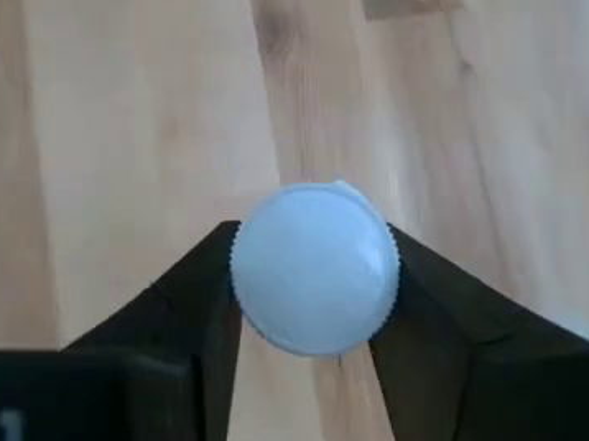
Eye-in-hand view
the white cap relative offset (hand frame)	Left by 0.9 centimetres, down by 0.0 centimetres, back by 2.0 centimetres
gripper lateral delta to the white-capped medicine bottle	Right by 0.1 centimetres
